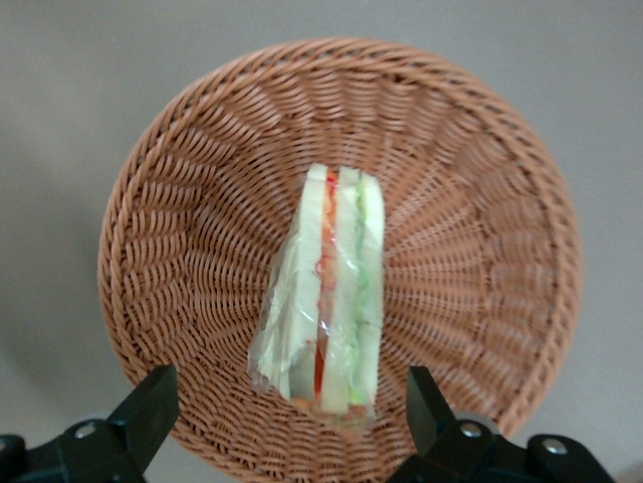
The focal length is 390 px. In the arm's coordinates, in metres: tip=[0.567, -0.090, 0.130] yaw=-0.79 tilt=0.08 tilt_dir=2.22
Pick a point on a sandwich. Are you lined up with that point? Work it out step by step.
Sandwich: pixel (327, 302)
Spot straight below the gripper: (299, 357)
Gap right in the picture ≈ 0.011 m
Gap up in the picture ≈ 0.021 m
Picture right, in the arm's axes = (cos(yaw), sin(yaw)) = (cos(-0.79), sin(-0.79)) = (0.704, -0.710)
Picture up, in the arm's axes = (-sin(yaw), cos(yaw)) = (0.710, 0.704)
Move = gap right · picture right + gap up · picture up = 0.011 · (0.704, -0.710) + 0.021 · (0.710, 0.704) = (0.023, 0.007) m
Goal = tip + move = (0.567, -0.090) + (0.023, 0.007) = (0.590, -0.083) m
Length of the move = √(0.023² + 0.007²) = 0.024 m
Lined up (within 0.02 m)? 0.024 ≥ 0.02, so no
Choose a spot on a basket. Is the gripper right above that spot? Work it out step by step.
Basket: pixel (472, 252)
Spot straight below the gripper: (299, 357)
Gap right in the picture ≈ 0.107 m
Gap up in the picture ≈ 0.029 m
Picture right, in the arm's axes = (cos(yaw), sin(yaw)) = (cos(-0.79), sin(-0.79)) = (0.704, -0.710)
Picture up, in the arm's axes = (-sin(yaw), cos(yaw)) = (0.710, 0.704)
Move = gap right · picture right + gap up · picture up = 0.107 · (0.704, -0.710) + 0.029 · (0.710, 0.704) = (0.096, -0.056) m
Goal = tip + move = (0.567, -0.090) + (0.096, -0.056) = (0.663, -0.146) m
Length of the move = √(0.096² + (-0.056)²) = 0.111 m
Lined up (within 0.02 m)? 0.111 ≥ 0.02, so no
